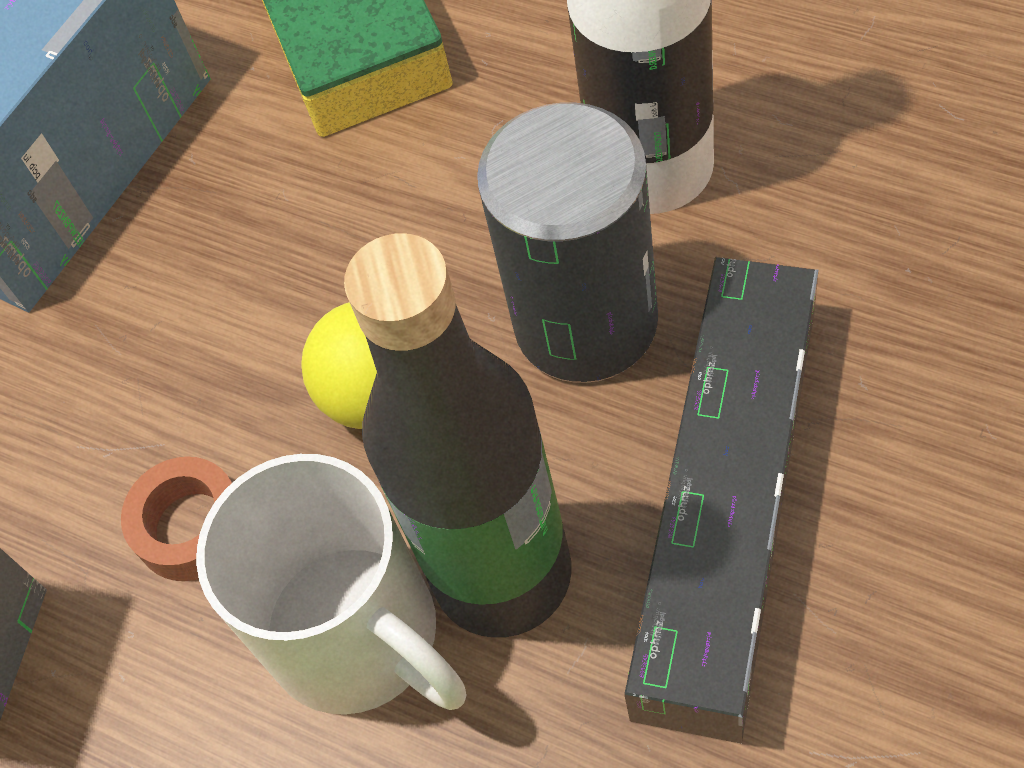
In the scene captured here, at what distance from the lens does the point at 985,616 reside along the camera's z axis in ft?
1.960

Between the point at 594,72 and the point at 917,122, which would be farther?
the point at 917,122

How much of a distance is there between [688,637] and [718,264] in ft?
0.554

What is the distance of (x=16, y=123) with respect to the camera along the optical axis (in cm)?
66.9

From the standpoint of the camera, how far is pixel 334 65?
0.729m

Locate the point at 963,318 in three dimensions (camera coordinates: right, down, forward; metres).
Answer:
(0.200, -0.029, 0.662)

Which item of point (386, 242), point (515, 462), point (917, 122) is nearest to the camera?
point (386, 242)

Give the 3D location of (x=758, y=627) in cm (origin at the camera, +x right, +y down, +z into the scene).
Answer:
(9.5, 9.4, 57.5)

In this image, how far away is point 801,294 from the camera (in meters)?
0.635

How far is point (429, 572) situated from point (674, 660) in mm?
99

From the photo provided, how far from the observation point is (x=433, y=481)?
0.492 metres

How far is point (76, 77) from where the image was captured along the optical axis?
69.2 cm

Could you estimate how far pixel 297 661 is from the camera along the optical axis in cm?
55.2

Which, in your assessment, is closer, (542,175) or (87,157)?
(542,175)

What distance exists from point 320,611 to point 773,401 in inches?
8.21

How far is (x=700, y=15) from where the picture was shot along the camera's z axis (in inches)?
23.98

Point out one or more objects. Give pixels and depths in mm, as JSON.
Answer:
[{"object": "box", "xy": [723, 503], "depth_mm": 594}, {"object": "bottle", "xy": [456, 446], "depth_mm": 483}]

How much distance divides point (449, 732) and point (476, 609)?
0.054 metres
